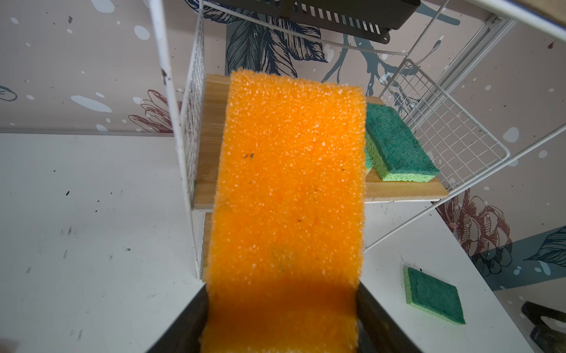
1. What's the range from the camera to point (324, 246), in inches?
about 3.3 inches
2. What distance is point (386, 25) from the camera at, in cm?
about 30.8 centimetres
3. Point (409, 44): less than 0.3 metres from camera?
no
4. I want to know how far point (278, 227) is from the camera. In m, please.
about 0.083 metres
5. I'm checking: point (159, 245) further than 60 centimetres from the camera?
no
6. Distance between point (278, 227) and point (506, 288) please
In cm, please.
about 77.6 centimetres
